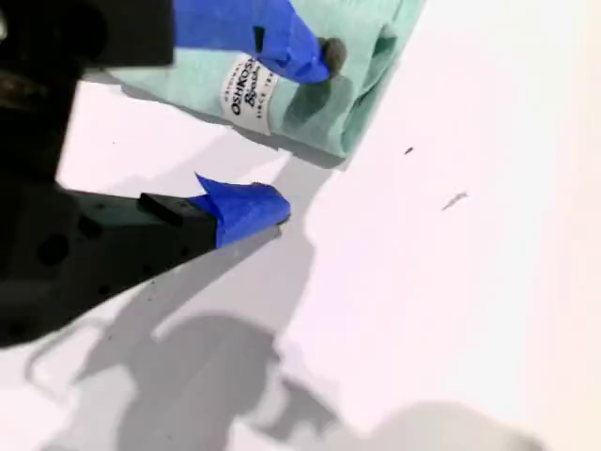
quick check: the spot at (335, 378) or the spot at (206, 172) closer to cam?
the spot at (335, 378)
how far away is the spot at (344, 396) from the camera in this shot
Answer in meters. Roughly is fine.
0.11 m
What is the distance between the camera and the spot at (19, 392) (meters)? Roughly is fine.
0.14 m
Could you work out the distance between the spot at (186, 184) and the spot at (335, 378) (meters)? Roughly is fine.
0.09 m
